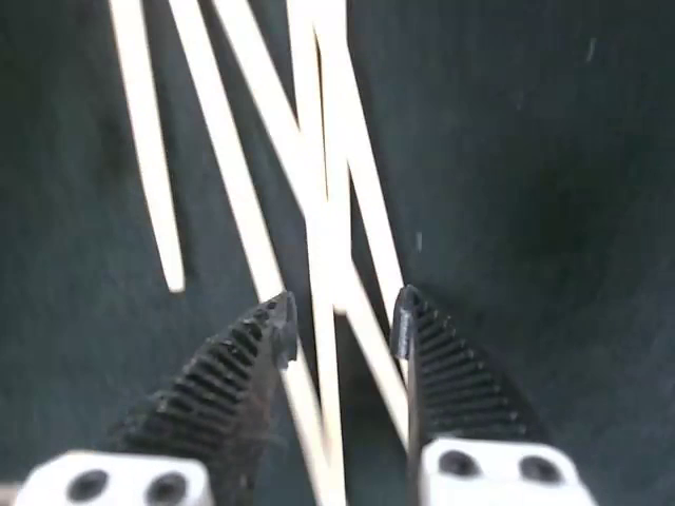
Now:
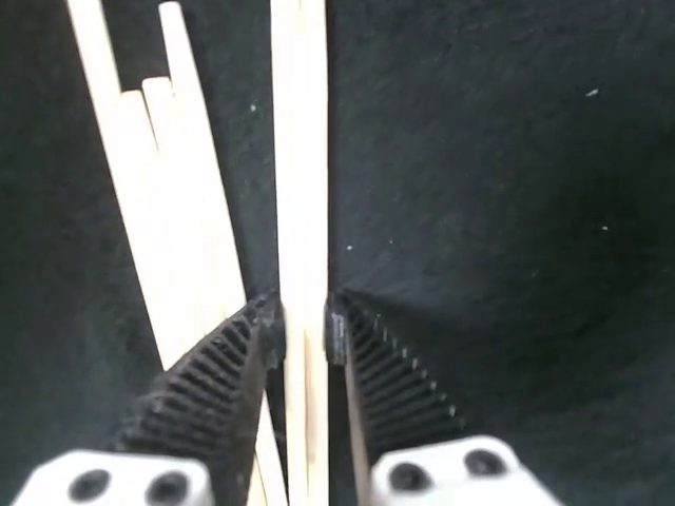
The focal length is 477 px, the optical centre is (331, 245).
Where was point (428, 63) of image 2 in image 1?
out of view
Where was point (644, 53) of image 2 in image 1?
out of view
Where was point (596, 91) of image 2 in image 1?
out of view
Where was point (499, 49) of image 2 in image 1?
out of view
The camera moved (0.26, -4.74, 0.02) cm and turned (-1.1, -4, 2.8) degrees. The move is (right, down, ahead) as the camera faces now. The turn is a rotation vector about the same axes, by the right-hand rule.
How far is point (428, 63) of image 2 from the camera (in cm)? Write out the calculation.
Same point in image 1: out of view, so can't triangulate
Estimated depth: about 10.0 cm
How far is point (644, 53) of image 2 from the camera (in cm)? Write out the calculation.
Same point in image 1: out of view, so can't triangulate
Estimated depth: about 9.9 cm
